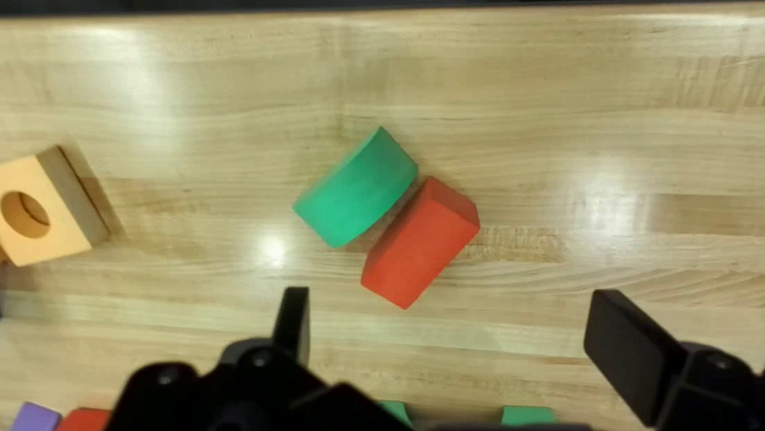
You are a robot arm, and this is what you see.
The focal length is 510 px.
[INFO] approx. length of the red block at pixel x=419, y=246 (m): 0.082
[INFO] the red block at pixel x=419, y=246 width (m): 0.044
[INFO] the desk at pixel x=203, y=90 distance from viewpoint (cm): 32.2
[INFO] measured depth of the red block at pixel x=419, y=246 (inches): 12.2
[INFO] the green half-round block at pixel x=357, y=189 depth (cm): 29.8
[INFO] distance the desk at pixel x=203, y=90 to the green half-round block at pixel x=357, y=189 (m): 0.119
